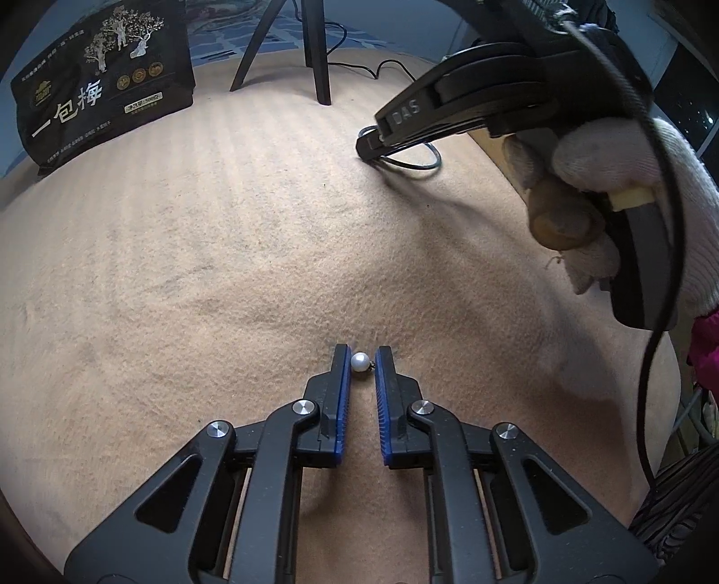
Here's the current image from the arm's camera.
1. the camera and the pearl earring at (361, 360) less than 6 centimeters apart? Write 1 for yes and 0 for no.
0
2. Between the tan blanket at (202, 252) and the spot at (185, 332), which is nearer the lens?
the spot at (185, 332)
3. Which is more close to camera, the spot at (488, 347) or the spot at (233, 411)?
the spot at (233, 411)
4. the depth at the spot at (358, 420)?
11.1 centimeters
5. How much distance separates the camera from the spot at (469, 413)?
12.0 centimeters
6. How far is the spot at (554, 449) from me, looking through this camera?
11.4 centimeters
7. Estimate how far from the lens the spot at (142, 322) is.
11.0 centimeters
